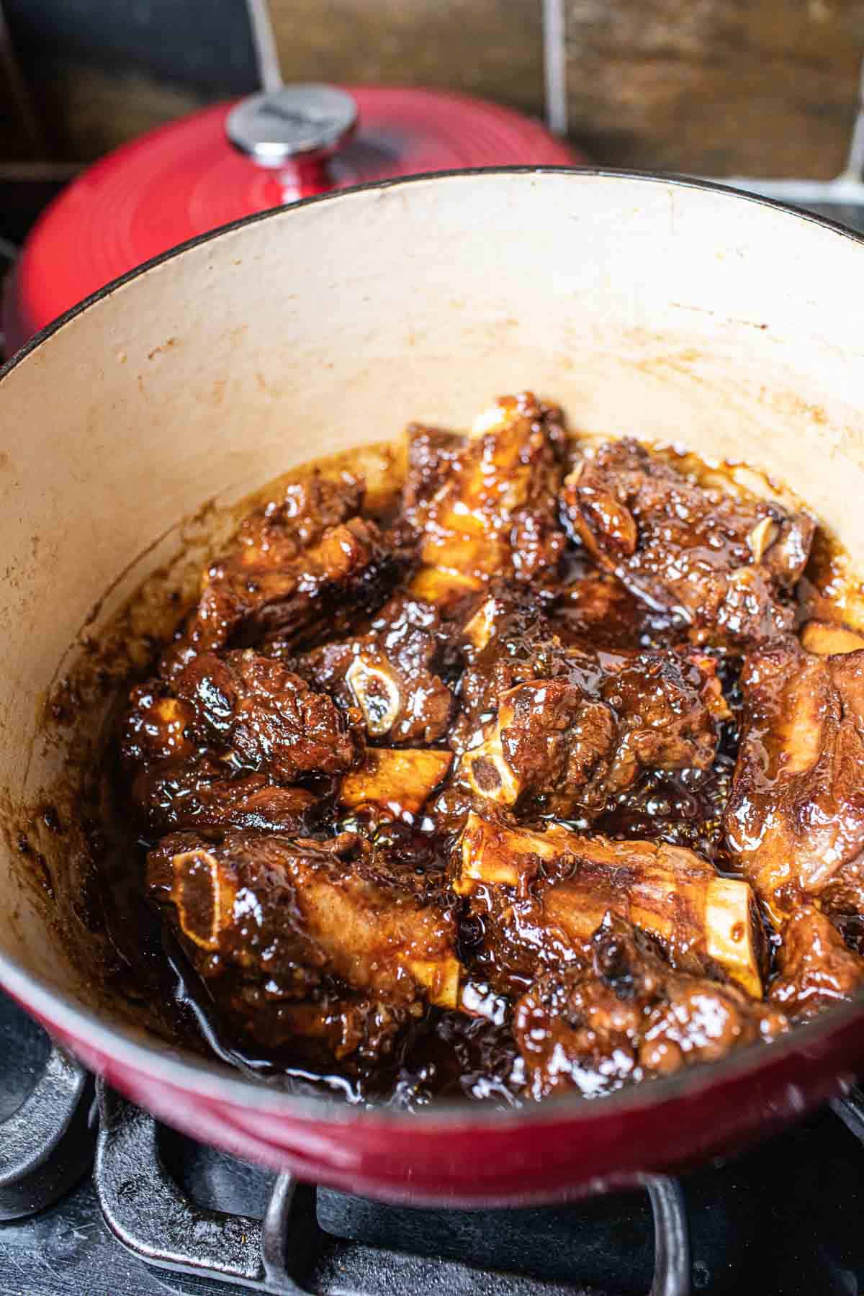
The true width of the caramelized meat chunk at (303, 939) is 6 cm.
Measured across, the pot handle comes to 5 cm.
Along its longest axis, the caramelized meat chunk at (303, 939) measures 9 cm.
